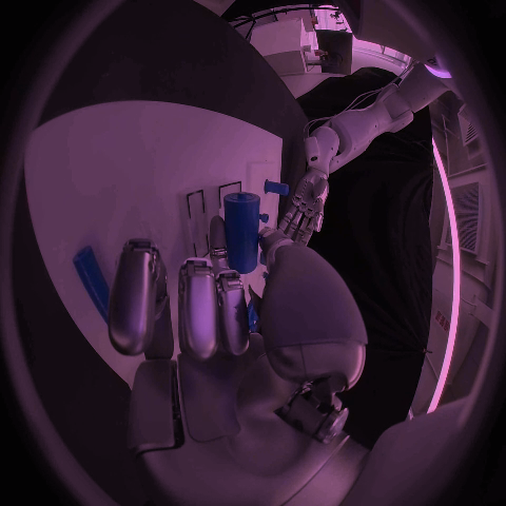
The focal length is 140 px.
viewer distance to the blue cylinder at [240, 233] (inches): 4.8
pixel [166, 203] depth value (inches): 4.3
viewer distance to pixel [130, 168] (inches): 2.9
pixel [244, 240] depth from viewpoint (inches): 5.0
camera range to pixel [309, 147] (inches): 11.7
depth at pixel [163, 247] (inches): 4.5
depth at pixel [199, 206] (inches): 5.3
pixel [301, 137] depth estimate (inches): 17.6
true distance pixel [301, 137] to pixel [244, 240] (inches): 20.1
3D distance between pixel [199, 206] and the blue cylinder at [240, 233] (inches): 2.0
